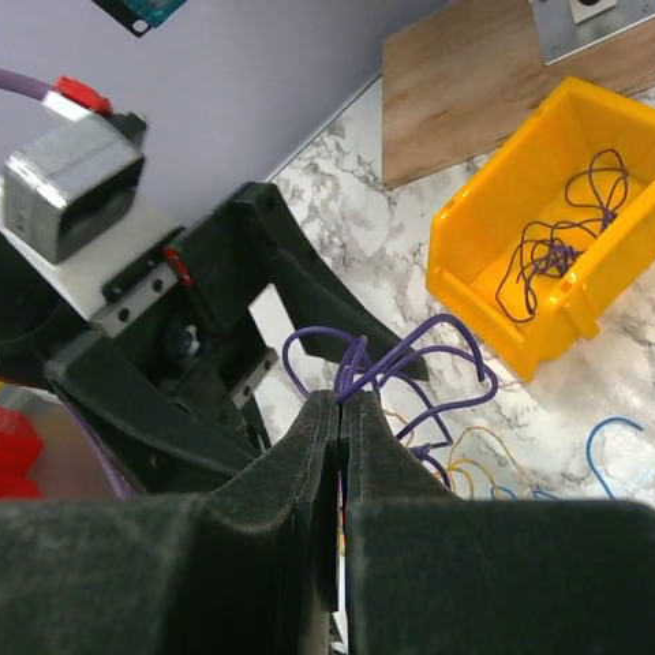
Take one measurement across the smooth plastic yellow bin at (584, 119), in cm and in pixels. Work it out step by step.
True span ≈ 12.9 cm
Edges: (504, 146), (640, 274)
Apparent span = √((640 - 504)² + (274 - 146)²) = 187 px
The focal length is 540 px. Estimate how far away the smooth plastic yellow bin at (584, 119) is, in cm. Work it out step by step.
Depth = focal length × true span / apparent span = 540 × 12.9 / 187 = 37.3 cm
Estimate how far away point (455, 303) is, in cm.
40.9
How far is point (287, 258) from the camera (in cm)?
25.6
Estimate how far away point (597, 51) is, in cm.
45.4
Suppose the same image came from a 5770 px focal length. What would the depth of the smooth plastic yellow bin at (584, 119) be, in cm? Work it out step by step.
Depth = focal length × true span / apparent span = 5770 × 12.9 / 187 = 398.0 cm
